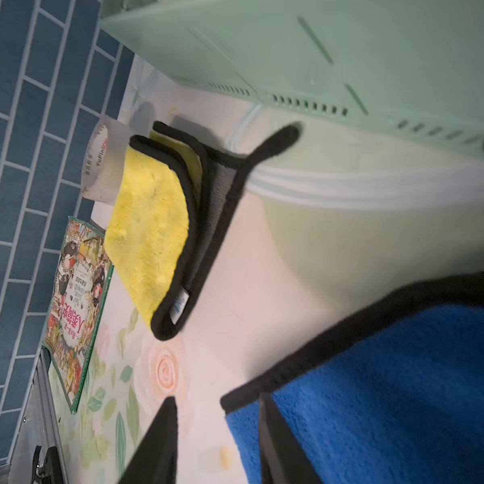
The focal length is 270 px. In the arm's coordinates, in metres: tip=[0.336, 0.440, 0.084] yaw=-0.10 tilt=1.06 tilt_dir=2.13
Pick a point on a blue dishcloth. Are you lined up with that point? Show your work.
Blue dishcloth: pixel (427, 397)
Where the gripper would land, going straight down: (283, 391)
Error right in the image ≈ 0.054 m
Error up in the image ≈ 0.005 m, ignoring height (the point only appears below the landing spot because of the viewpoint)
Image right, in the arm's axes = (cos(yaw), sin(yaw)) = (cos(-0.10), sin(-0.10)) = (0.995, -0.100)
Image up, in the arm's axes = (-sin(yaw), cos(yaw)) = (0.100, 0.995)
Move = error right × image right + error up × image up = 0.054 × (0.995, -0.100) + 0.005 × (0.100, 0.995) = (0.054, 0.000) m
New position = tip + move = (0.336, 0.440) + (0.054, 0.000) = (0.390, 0.440) m
Length of the move = √(0.054² + 0.000²) = 0.054 m
Lined up (within 0.02 m)? 0.054 ≥ 0.02, so no
